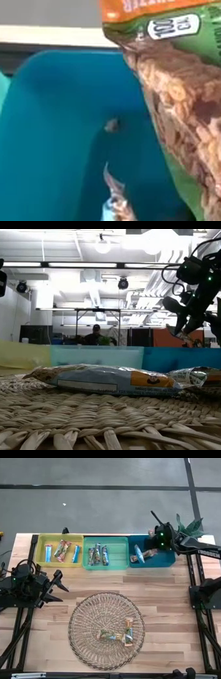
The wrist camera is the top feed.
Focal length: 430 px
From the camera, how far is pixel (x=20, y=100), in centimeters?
~22.8 cm

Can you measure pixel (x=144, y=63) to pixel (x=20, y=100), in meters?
~0.149 m

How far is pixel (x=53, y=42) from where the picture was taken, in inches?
~11.7 in

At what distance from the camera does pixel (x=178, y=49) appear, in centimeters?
~8.5 cm

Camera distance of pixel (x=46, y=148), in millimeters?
~243 mm

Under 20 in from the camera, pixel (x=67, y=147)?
yes

